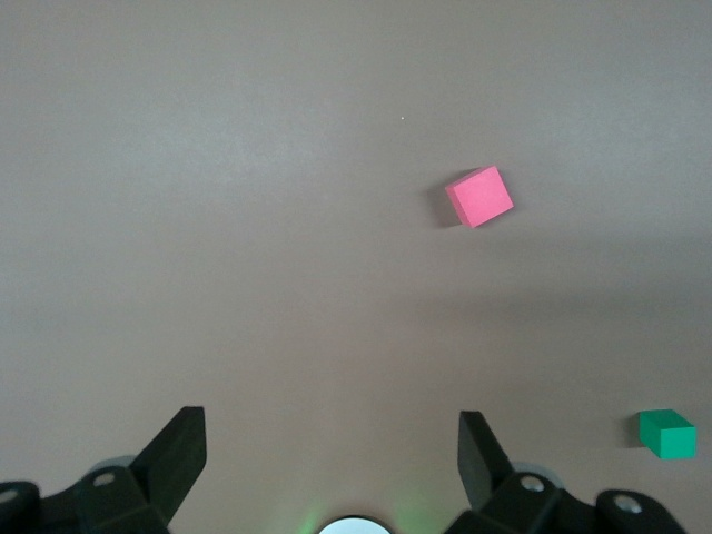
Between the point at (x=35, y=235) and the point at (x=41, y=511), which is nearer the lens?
Pretty sure it's the point at (x=41, y=511).
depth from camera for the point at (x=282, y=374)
Estimated at 66.9 centimetres.
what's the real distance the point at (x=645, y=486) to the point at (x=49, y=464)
It comes to 98.0 centimetres.
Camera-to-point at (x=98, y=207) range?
62.5 centimetres, roughly.
